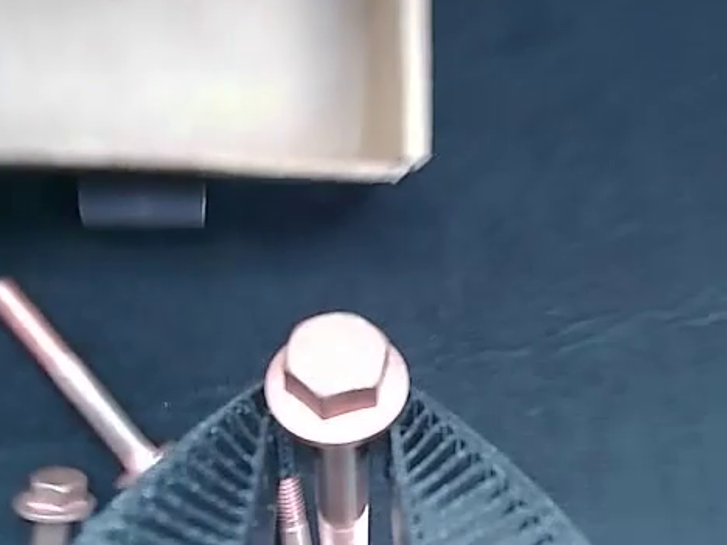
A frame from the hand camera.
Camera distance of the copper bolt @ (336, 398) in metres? about 0.109 m
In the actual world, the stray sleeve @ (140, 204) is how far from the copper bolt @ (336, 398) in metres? about 0.112 m
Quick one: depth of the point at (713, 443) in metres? about 0.243 m
